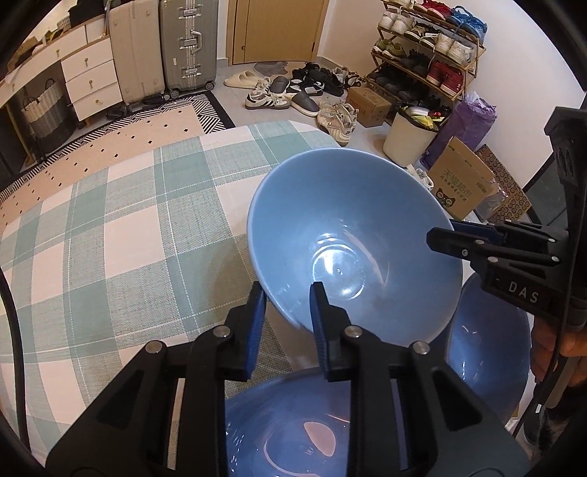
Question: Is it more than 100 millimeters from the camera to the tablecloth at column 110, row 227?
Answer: yes

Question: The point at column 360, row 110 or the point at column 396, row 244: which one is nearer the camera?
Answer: the point at column 396, row 244

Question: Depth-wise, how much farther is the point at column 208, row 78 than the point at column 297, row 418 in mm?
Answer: 1386 millimeters

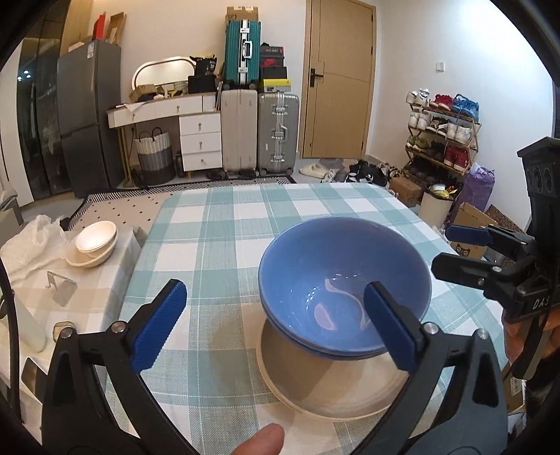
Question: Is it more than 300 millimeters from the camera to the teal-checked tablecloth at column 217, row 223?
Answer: yes

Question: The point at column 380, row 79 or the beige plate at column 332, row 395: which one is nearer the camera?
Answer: the beige plate at column 332, row 395

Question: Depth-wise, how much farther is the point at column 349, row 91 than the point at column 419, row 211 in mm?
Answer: 1032 millimeters

